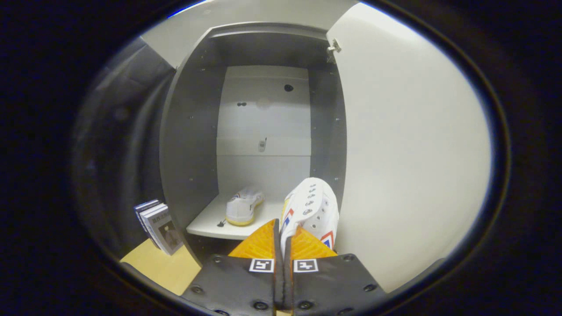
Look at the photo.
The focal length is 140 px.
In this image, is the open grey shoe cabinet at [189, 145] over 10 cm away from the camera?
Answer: yep
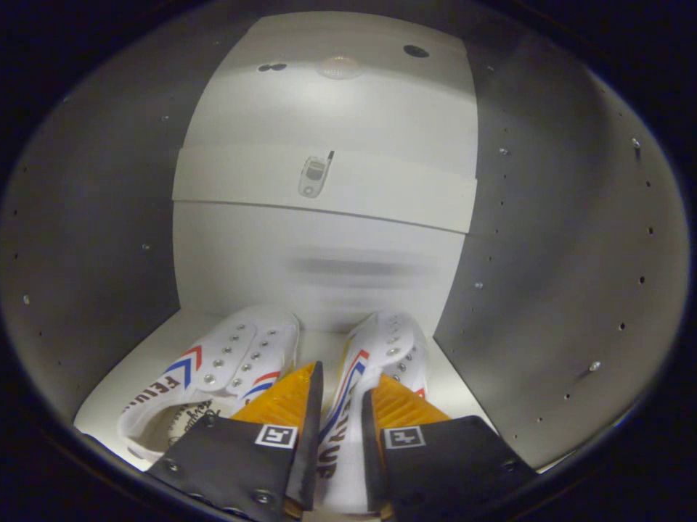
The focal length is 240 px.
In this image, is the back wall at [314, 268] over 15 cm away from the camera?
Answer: yep
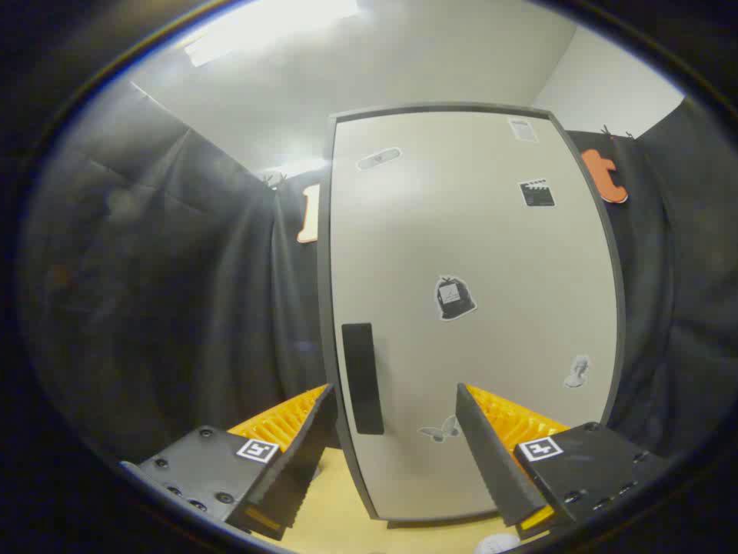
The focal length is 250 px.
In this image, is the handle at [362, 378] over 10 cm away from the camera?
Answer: yep
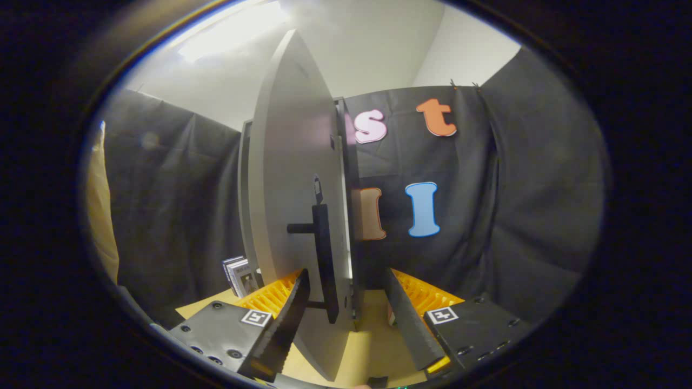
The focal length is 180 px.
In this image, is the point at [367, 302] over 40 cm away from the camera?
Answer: yep
